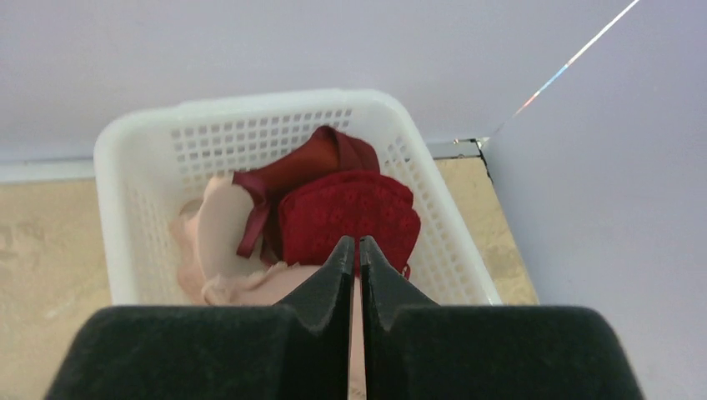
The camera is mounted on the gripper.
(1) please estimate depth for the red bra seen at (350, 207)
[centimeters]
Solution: Approx. 31.0 centimeters
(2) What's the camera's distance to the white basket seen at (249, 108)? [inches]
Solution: Approx. 12.0 inches
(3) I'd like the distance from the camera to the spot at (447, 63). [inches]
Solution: Approx. 14.6 inches
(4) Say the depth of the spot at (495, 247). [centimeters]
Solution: Approx. 45.7 centimeters
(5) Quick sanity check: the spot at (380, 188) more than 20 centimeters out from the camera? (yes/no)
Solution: Yes
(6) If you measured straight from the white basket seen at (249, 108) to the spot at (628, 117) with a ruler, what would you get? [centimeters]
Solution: Approx. 36.9 centimeters
